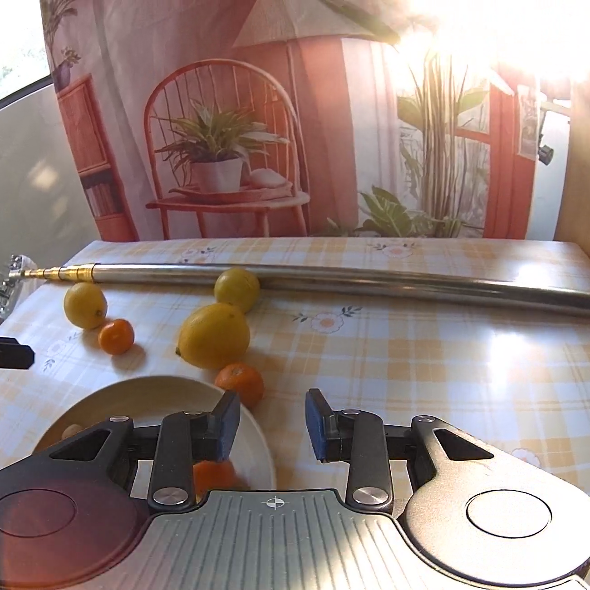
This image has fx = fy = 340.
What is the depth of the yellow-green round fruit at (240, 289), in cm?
34.7
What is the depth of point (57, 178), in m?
1.05
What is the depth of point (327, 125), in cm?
61.0
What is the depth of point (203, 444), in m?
0.10
